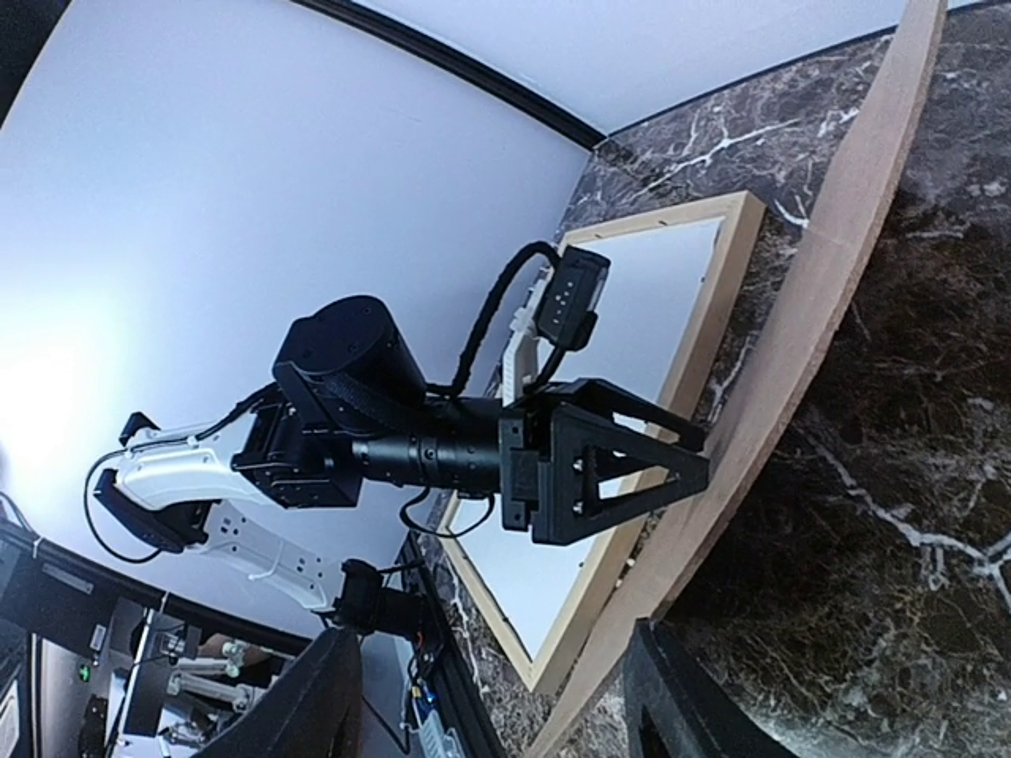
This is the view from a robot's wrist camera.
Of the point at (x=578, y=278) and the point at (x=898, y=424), the point at (x=898, y=424) is lower.
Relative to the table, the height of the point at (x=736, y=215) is 2.2 cm.
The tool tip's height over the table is 22.4 cm.
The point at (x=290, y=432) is 26.2 cm above the table.
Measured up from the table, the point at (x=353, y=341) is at 25.3 cm.
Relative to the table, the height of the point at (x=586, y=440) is 14.5 cm.
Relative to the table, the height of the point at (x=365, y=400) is 23.5 cm.
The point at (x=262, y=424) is 28.1 cm above the table.
